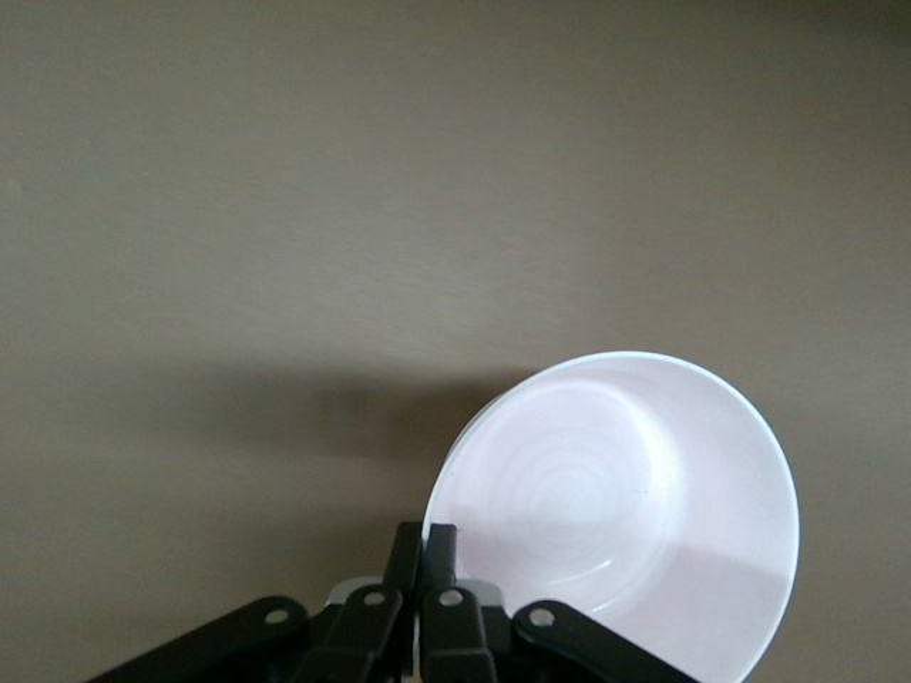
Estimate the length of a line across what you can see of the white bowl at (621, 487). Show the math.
True size: about 10.4 cm
Edge pixels: (458, 437), (796, 558)
Apparent size = sqrt((796 - 458)^2 + (558 - 437)^2) = 359 px
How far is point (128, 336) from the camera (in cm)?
22.5
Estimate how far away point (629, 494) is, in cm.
20.1
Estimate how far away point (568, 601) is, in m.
0.199
